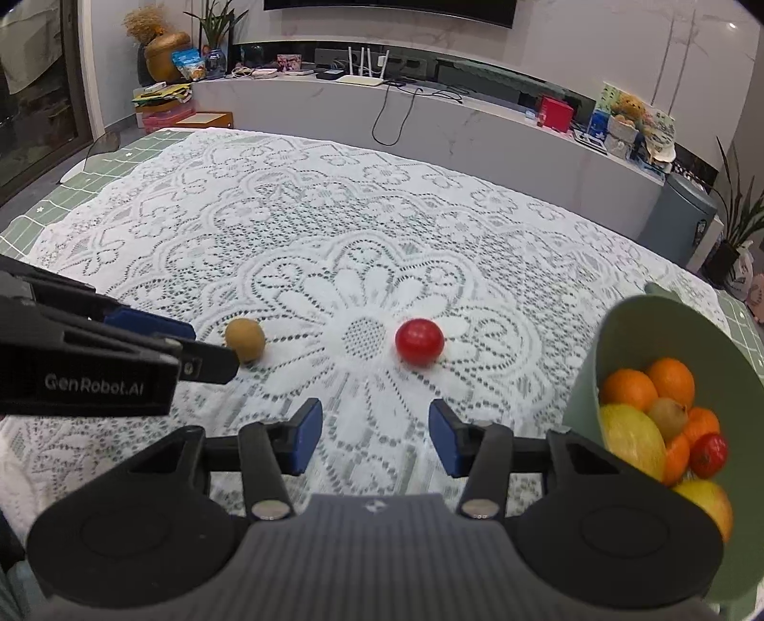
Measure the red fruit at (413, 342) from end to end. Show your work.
Physical size ≈ 3.0 cm
Opposite edges: (395, 342), (444, 342)
Size in pixels = 444 − 395 = 49 px
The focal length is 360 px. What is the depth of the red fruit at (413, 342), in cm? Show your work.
Distance from the camera = focal length × physical size ÷ size in pixels = 360 × 3.0 ÷ 49 = 22.0 cm
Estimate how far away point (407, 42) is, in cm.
128.5
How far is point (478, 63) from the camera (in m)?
1.287
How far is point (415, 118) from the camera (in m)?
1.322
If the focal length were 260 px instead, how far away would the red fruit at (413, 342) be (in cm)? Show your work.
Distance from the camera = focal length × physical size ÷ size in pixels = 260 × 3.0 ÷ 49 = 15.9 cm
